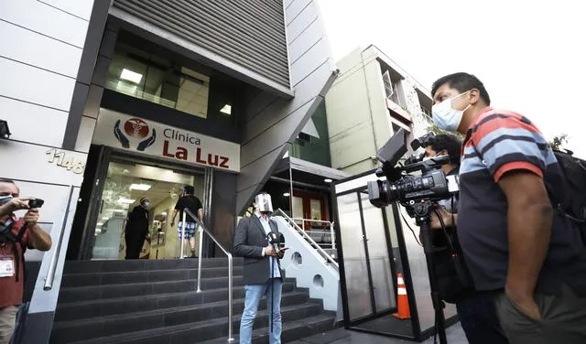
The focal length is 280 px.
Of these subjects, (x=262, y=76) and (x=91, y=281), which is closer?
(x=91, y=281)

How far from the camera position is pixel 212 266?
553 cm

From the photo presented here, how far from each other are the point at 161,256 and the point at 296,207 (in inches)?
201

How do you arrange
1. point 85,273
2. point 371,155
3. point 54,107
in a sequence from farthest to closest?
1. point 371,155
2. point 85,273
3. point 54,107

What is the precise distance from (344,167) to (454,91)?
11.7 metres

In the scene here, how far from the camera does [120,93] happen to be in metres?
6.86

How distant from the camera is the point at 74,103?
363cm

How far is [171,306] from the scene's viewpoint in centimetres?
410

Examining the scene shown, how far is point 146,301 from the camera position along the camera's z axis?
3.91 meters

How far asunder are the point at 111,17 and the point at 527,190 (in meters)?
5.57

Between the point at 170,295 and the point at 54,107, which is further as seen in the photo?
the point at 170,295

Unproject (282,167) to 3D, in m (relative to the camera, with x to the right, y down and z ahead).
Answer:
(-0.34, -0.13, 9.12)

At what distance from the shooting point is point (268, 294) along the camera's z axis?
3.34 meters

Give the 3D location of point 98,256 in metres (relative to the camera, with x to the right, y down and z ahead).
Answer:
(-4.17, 1.81, 5.96)

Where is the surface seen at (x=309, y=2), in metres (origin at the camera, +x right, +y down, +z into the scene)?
(0.39, -4.13, 6.77)

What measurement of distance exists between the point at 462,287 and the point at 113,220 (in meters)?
7.22

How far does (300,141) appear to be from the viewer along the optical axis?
12016mm

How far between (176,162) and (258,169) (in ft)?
7.05

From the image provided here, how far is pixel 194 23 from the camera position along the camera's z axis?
17.4ft

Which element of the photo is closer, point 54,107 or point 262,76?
point 54,107

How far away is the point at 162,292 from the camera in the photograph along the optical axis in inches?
172

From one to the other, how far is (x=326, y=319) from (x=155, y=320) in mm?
2548

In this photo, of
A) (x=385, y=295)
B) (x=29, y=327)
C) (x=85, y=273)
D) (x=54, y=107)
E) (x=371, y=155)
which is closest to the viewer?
(x=29, y=327)
